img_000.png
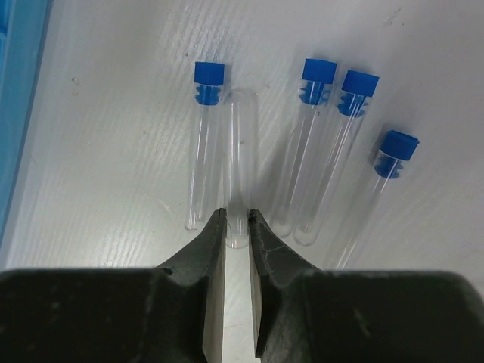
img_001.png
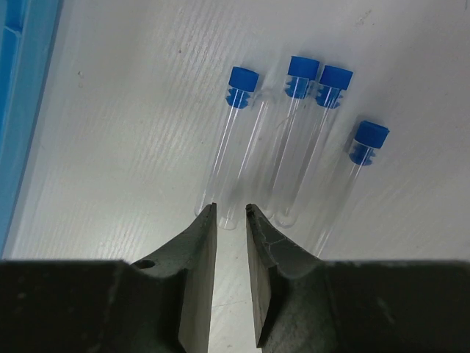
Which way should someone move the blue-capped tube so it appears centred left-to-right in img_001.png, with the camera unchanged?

left

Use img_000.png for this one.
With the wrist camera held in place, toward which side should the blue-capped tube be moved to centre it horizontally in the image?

left

